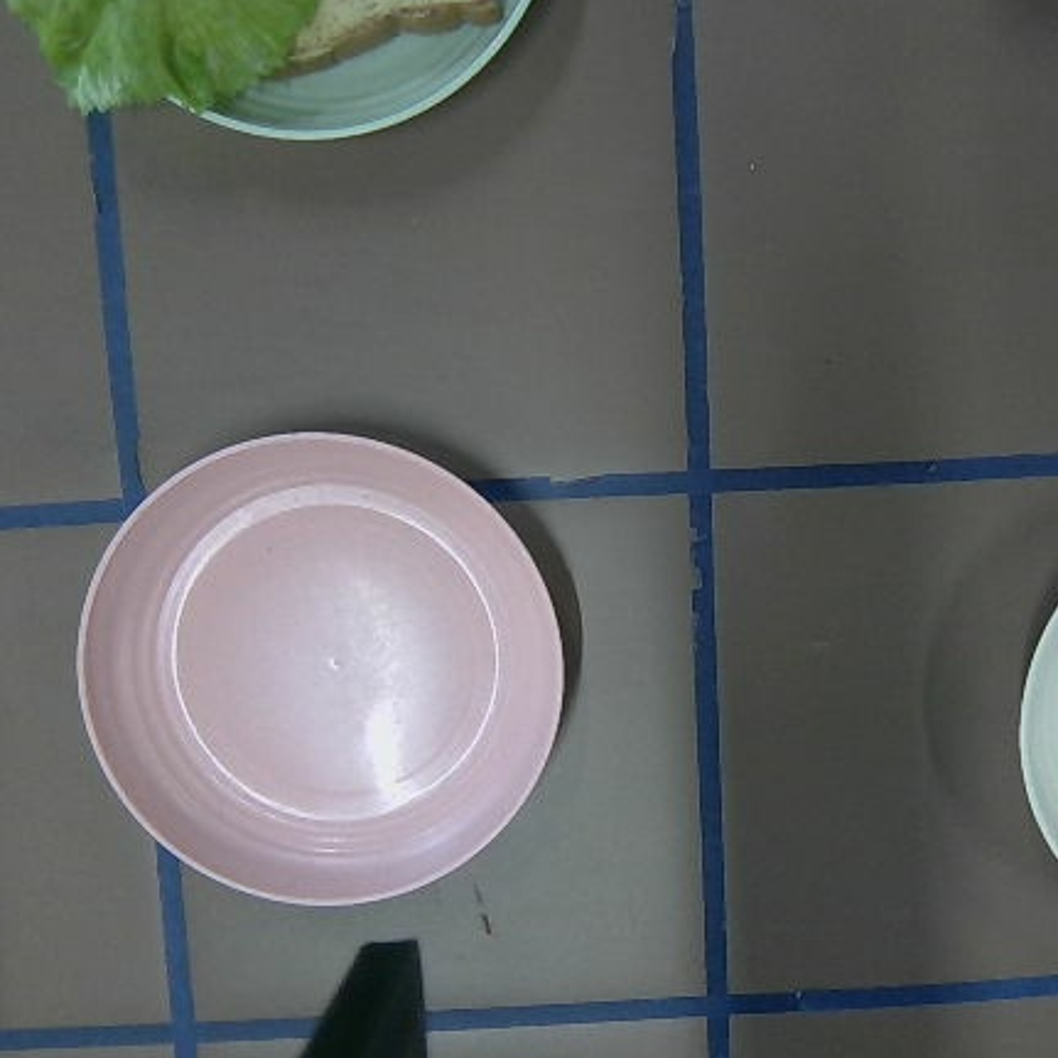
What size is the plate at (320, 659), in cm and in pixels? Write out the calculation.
True size ~ 20.1 cm
Edge pixels: (79, 670), (560, 670)
Size in the image = 560 - 79 = 481 px
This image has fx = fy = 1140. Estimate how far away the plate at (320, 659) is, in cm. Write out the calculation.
Distance from the camera = focal length * true size / size in the image = 1140 * 20.1 / 481 = 47.6 cm
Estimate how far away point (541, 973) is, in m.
0.523
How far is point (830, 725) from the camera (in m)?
0.512
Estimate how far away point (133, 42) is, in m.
0.432
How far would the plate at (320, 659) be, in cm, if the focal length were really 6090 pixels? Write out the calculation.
Distance from the camera = focal length * true size / size in the image = 6090 * 20.1 / 481 = 254.5 cm
